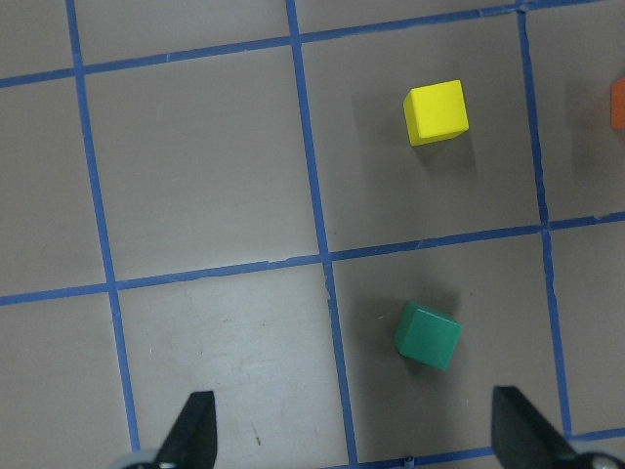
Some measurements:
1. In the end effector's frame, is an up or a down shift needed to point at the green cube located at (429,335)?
down
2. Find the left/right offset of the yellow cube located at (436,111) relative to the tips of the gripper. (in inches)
4.0 inches to the right
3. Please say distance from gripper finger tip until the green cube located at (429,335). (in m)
0.305 metres
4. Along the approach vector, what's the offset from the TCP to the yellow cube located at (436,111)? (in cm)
29.8 centimetres
